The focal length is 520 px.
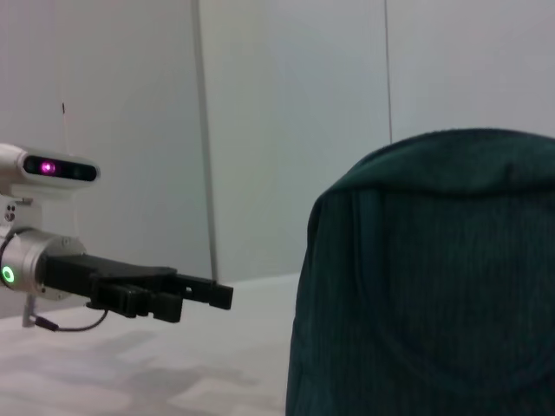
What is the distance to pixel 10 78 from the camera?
49.22 inches

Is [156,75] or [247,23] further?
[156,75]

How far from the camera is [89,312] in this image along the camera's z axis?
2.339ft

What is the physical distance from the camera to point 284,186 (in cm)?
103.0

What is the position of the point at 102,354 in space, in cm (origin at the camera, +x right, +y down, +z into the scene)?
(-18.9, 15.3, 55.6)

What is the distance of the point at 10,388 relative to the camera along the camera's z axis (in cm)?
47.7

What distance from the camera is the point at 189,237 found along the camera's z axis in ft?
4.63

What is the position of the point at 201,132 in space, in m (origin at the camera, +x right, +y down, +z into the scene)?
(-0.215, -0.204, 1.383)

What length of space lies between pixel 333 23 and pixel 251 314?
48.1 centimetres

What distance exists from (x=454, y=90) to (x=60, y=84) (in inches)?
38.92

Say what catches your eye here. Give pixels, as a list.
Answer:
- blue bag (434, 277)

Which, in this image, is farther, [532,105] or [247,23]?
[247,23]

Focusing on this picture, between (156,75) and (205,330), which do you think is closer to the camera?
(205,330)

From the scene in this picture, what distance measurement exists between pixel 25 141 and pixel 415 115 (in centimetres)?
96.8

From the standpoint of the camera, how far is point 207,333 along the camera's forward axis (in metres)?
0.60

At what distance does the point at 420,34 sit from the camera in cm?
69.2

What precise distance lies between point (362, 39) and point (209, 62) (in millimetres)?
573

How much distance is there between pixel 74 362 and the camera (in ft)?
1.77
